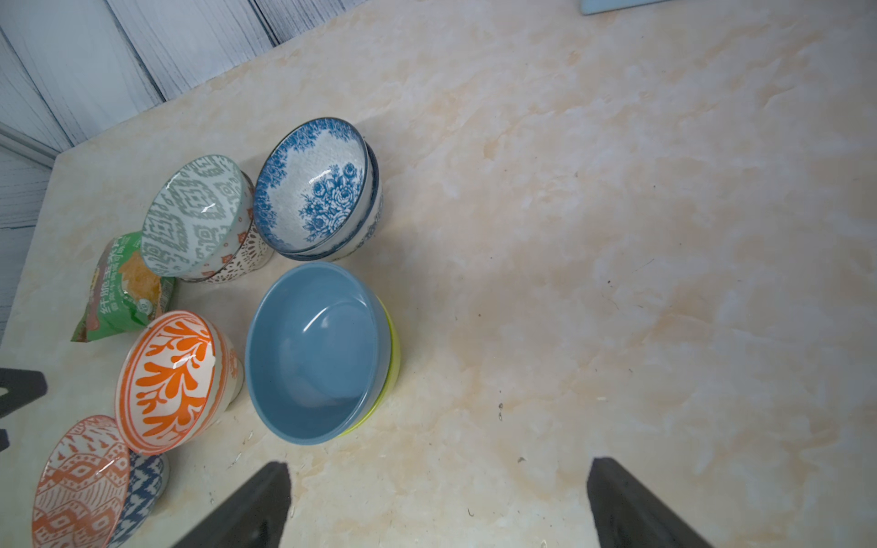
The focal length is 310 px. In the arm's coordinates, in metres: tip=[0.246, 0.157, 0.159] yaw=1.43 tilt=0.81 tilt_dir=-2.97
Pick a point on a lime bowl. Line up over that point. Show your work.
Lime bowl: pixel (393, 360)
Going straight down, the gripper lands at: (496, 415)
Gap right in the image ≈ -0.068 m
Gap up in the image ≈ 0.036 m
Image right, in the arm's axes = (cos(yaw), sin(yaw)) = (cos(1.43), sin(1.43)) = (0.140, 0.990)
Image up, in the arm's axes = (-sin(yaw), cos(yaw)) = (-0.990, 0.140)
Move = gap right × image right + gap up × image up = -0.068 × (0.140, 0.990) + 0.036 × (-0.990, 0.140) = (-0.045, -0.062) m
New position = tip + move = (0.246, 0.157) + (-0.045, -0.062) = (0.201, 0.095) m
Distance to move = √((-0.045)² + (-0.062)²) = 0.077 m
Lined up before moving (within 0.02 m)? 0.077 ≥ 0.02, so no
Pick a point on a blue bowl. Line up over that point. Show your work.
Blue bowl: pixel (312, 350)
Going straight down, the gripper lands at: (496, 415)
Gap right in the image ≈ -0.145 m
Gap up in the image ≈ 0.045 m
Image right, in the arm's axes = (cos(yaw), sin(yaw)) = (cos(1.43), sin(1.43)) = (0.140, 0.990)
Image up, in the arm's axes = (-sin(yaw), cos(yaw)) = (-0.990, 0.140)
Move = gap right × image right + gap up × image up = -0.145 × (0.140, 0.990) + 0.045 × (-0.990, 0.140) = (-0.065, -0.137) m
New position = tip + move = (0.246, 0.157) + (-0.065, -0.137) = (0.181, 0.020) m
Distance to move = √((-0.065)² + (-0.137)²) = 0.152 m
Lined up before moving (within 0.02 m)? 0.152 ≥ 0.02, so no
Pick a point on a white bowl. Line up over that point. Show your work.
White bowl: pixel (243, 260)
Going straight down, the gripper lands at: (496, 415)
Gap right in the image ≈ -0.225 m
Gap up in the image ≈ 0.125 m
Image right, in the arm's axes = (cos(yaw), sin(yaw)) = (cos(1.43), sin(1.43)) = (0.140, 0.990)
Image up, in the arm's axes = (-sin(yaw), cos(yaw)) = (-0.990, 0.140)
Move = gap right × image right + gap up × image up = -0.225 × (0.140, 0.990) + 0.125 × (-0.990, 0.140) = (-0.155, -0.205) m
New position = tip + move = (0.246, 0.157) + (-0.155, -0.205) = (0.091, -0.048) m
Distance to move = √((-0.155)² + (-0.205)²) = 0.257 m
Lined up before moving (within 0.02 m)? 0.257 ≥ 0.02, so no
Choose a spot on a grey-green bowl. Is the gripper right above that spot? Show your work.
Grey-green bowl: pixel (195, 213)
Going straight down, the gripper lands at: (496, 415)
Gap right in the image ≈ -0.292 m
Gap up in the image ≈ 0.178 m
Image right, in the arm's axes = (cos(yaw), sin(yaw)) = (cos(1.43), sin(1.43)) = (0.140, 0.990)
Image up, in the arm's axes = (-sin(yaw), cos(yaw)) = (-0.990, 0.140)
Move = gap right × image right + gap up × image up = -0.292 × (0.140, 0.990) + 0.178 × (-0.990, 0.140) = (-0.217, -0.264) m
New position = tip + move = (0.246, 0.157) + (-0.217, -0.264) = (0.029, -0.107) m
Distance to move = √((-0.217)² + (-0.264)²) = 0.342 m
Lined up (within 0.02 m)? 0.342 ≥ 0.02, so no
